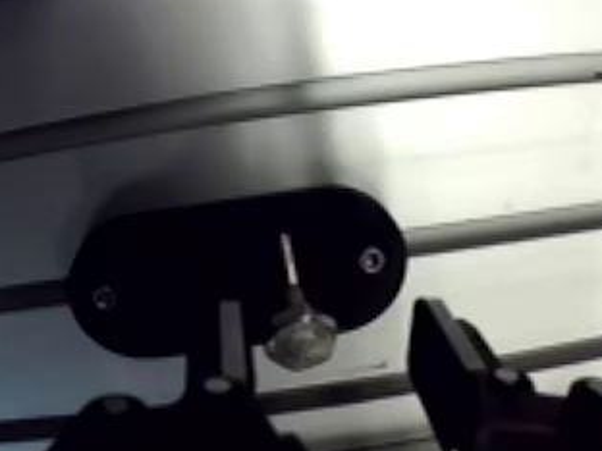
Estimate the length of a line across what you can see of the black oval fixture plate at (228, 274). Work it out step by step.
Actual size ≈ 10.4 cm
Opposite edges: (68, 296), (406, 249)
Apparent size = √((406 - 68)² + (296 - 249)²) = 341 px
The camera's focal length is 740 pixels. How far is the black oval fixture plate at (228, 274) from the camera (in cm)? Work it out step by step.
Distance = focal length × actual size / apparent size = 740 × 10.4 / 341 = 22.6 cm
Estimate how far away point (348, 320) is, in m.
0.23
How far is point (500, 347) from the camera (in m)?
0.24
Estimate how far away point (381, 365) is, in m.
0.24
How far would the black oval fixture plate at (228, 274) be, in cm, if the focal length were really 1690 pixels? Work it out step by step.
Distance = focal length × actual size / apparent size = 1690 × 10.4 / 341 = 51.5 cm
